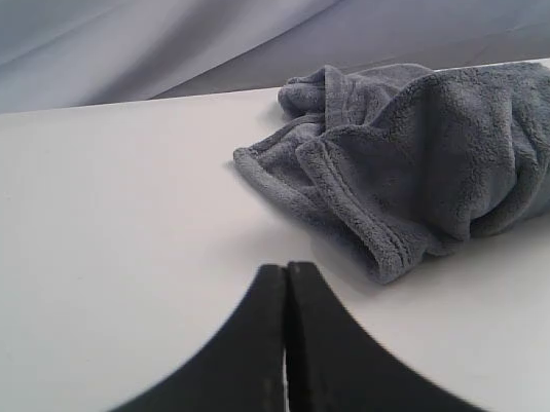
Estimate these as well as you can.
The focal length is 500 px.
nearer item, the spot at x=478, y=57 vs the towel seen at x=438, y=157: the towel seen at x=438, y=157
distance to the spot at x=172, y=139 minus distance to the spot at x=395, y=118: 223 mm
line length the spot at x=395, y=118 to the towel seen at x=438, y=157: 44 mm
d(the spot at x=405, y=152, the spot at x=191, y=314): 192 mm
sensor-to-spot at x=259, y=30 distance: 1049 mm
